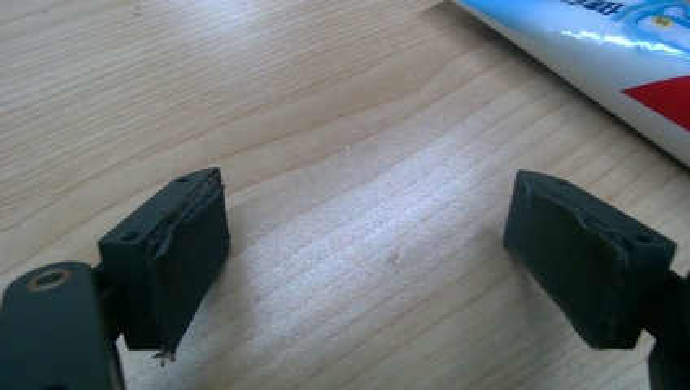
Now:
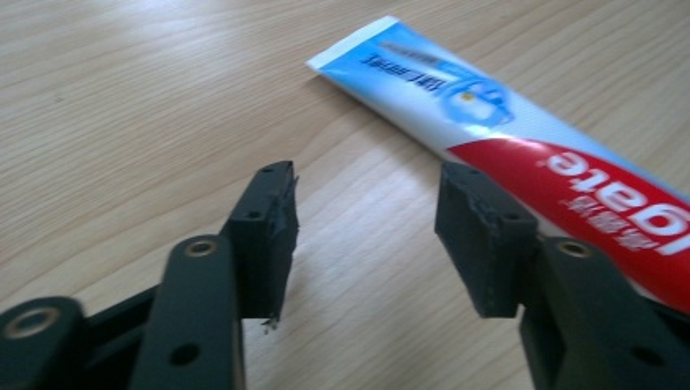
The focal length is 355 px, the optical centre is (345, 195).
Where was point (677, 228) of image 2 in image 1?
out of view
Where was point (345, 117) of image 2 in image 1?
[473, 54]
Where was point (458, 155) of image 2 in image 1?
[636, 98]
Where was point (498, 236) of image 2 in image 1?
on the gripper
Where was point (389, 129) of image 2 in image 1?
[528, 70]
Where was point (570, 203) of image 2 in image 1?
out of view
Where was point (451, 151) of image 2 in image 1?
[626, 94]
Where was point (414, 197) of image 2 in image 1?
[565, 153]
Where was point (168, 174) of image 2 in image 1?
[262, 103]
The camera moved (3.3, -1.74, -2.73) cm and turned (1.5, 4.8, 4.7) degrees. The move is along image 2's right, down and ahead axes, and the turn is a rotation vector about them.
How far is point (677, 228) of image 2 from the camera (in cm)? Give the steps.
Same point in image 1: out of view, so can't triangulate
Depth ≈ 11.1 cm
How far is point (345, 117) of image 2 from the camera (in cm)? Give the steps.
Same point in image 1: (473, 54)
Lens distortion: small
Corrected for the turn = (473, 54) rotated by (-1.5, -4.8, -4.7) degrees = (428, 60)
Disparity in x = 428 - 345 = 83 px
Pixels from centre = 428 - 345 = 83 px
Depth = (focal length * move right - pixels from centre * move ahead) / disparity = (355 * 3.3 - 83 * (-2.73)) / 83 = (1171.5 - (-226.59)) / 83 = 1398.09 / 83 = 16.8 cm
